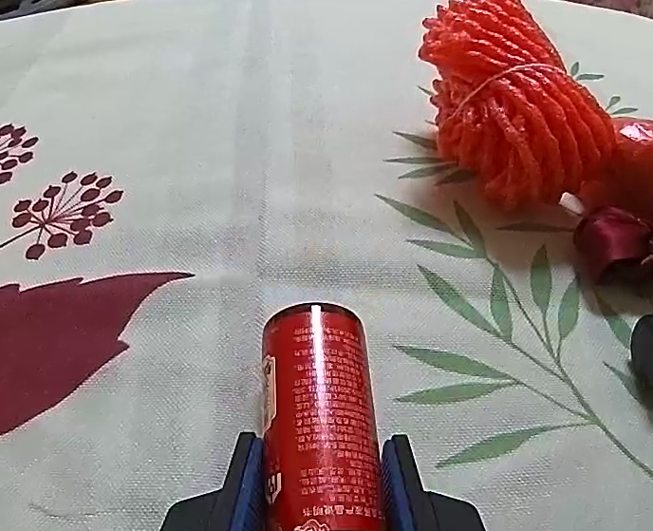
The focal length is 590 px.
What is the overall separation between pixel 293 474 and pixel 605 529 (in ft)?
0.24

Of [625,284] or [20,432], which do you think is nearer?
[20,432]

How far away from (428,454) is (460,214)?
0.09 meters

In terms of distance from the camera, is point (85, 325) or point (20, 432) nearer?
point (20, 432)

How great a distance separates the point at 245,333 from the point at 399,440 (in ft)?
0.19

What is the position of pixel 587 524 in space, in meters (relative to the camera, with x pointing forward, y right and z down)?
(0.114, 0.059, 0.058)

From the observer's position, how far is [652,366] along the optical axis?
0.440 ft

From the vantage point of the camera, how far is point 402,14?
0.30 meters

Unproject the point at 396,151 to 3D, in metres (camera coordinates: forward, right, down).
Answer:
(0.208, 0.025, -0.041)

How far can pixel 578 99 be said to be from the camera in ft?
0.52

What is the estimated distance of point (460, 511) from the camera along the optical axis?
0.09 m

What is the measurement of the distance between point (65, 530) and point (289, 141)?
15.0 centimetres

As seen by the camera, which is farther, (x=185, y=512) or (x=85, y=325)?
(x=85, y=325)

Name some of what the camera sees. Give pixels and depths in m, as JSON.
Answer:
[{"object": "red bottle", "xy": [322, 428], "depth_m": 0.104}, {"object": "cream tablecloth", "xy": [154, 153], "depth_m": 0.206}, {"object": "cloth-covered counter", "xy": [154, 96], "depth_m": 0.236}]

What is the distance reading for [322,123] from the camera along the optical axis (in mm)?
220

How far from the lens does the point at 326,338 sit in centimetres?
11.8

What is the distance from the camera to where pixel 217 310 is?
0.15 m

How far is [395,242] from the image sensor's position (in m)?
0.17
